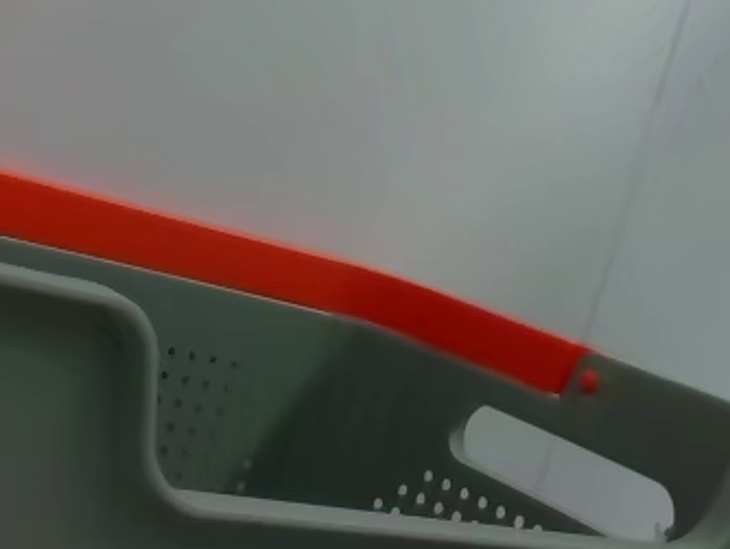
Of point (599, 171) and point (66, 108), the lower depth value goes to point (66, 108).
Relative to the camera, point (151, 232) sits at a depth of 533 mm.
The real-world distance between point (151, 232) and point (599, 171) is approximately 286 mm.
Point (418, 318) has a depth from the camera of 585 mm.
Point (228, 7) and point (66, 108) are 83 mm apart.
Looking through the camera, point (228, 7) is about 546 mm away.
